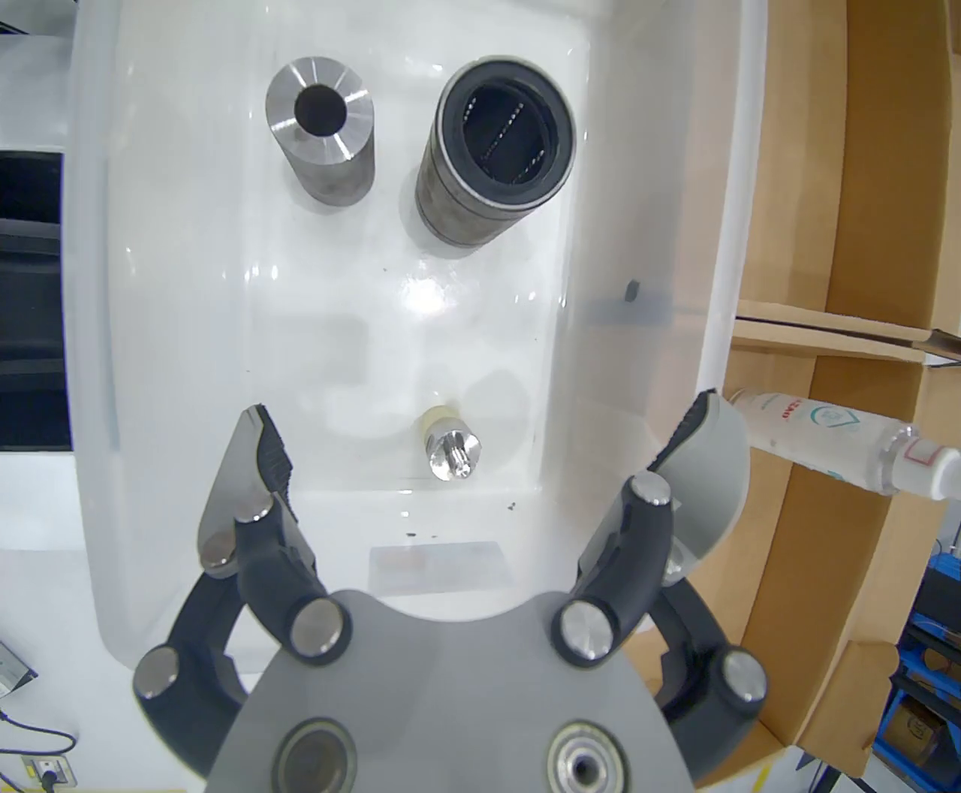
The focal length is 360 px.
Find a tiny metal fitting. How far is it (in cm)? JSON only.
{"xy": [450, 450], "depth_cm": 16.5}
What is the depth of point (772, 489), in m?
0.27
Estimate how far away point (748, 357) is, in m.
0.24
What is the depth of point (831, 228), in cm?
23.8
